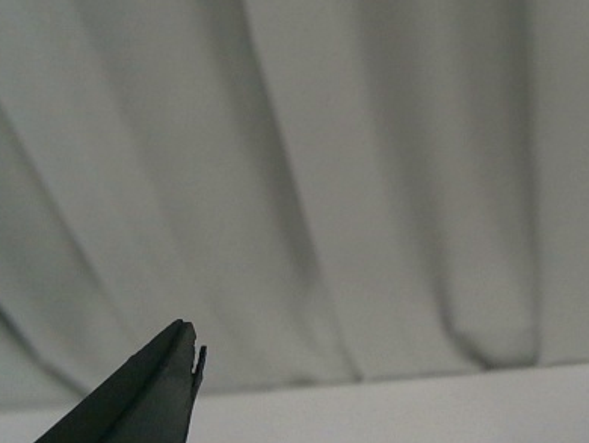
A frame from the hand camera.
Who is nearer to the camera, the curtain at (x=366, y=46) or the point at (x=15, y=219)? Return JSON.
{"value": "curtain at (x=366, y=46)"}

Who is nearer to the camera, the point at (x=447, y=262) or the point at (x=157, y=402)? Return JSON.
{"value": "point at (x=157, y=402)"}

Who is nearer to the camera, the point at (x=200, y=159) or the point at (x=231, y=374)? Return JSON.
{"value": "point at (x=200, y=159)"}

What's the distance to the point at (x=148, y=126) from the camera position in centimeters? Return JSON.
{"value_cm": 31.1}

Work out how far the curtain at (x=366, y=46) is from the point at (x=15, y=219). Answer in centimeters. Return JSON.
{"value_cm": 24.3}

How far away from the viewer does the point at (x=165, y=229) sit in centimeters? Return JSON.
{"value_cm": 35.1}

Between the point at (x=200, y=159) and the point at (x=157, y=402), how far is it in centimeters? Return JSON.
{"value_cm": 24.4}

